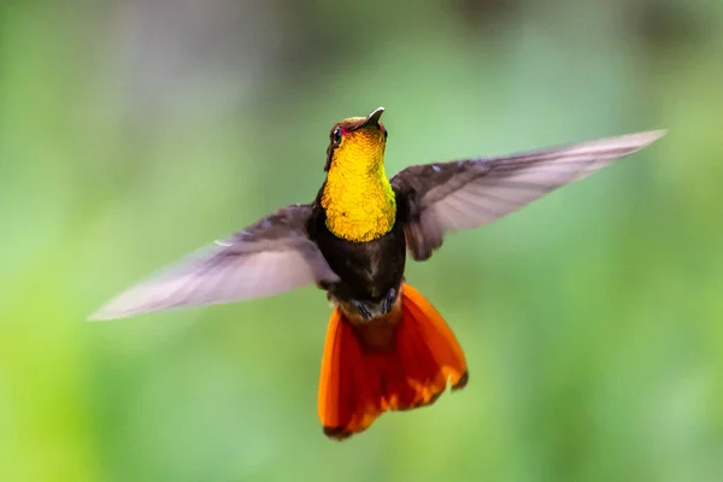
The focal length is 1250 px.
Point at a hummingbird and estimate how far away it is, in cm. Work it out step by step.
Position in the image: (370, 262)
Edges: (95, 315), (664, 131)
Size in the image = √((664 - 95)² + (315 - 131)²) = 598 px
Actual size ≈ 12.2 cm
Distance from the camera = focal length · actual size / size in the image = 1250 · 12.2 / 598 = 25.5 cm
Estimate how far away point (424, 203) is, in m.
0.265
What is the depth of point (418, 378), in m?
0.269
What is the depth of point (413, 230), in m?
0.268
